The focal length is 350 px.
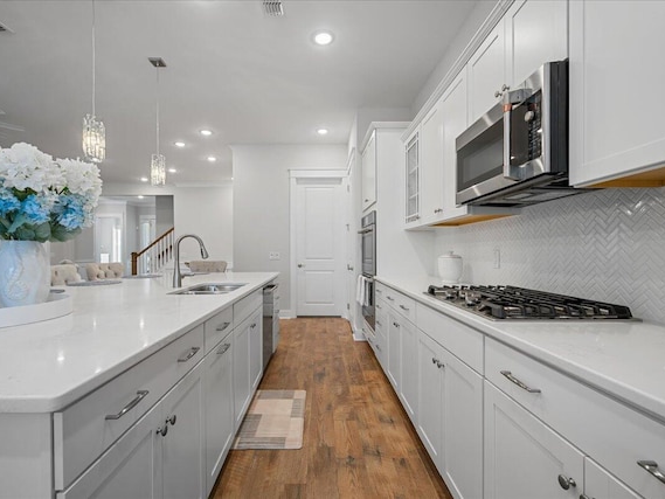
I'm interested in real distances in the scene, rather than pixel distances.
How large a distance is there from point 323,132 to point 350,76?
1681 millimetres

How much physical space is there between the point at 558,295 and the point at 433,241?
76.7 inches

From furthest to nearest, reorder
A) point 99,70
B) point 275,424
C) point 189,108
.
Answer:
point 189,108
point 99,70
point 275,424

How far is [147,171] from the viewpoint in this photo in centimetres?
802

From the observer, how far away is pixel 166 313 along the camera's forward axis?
138 cm

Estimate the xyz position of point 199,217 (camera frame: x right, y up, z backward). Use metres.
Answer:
(-3.45, 0.82, -9.24)

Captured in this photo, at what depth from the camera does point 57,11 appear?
2697mm

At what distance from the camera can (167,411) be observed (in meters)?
1.06

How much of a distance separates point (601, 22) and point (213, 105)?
4263 millimetres

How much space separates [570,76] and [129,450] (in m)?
1.69

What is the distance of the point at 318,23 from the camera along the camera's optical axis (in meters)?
2.81

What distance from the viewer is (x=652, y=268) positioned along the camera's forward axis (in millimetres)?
1161

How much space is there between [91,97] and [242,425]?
4152 mm

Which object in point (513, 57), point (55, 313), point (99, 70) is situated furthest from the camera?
point (99, 70)

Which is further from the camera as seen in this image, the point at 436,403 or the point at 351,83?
the point at 351,83

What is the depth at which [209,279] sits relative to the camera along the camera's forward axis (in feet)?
9.99

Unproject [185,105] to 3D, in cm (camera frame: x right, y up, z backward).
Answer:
(-183, 179, -444)

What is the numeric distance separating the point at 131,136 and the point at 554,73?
19.9 ft

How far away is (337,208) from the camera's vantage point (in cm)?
583

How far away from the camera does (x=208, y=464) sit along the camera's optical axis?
1.47m

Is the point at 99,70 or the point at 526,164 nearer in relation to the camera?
the point at 526,164

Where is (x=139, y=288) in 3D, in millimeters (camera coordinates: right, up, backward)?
(-1287, -259, -2396)

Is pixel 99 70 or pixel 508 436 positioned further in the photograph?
pixel 99 70
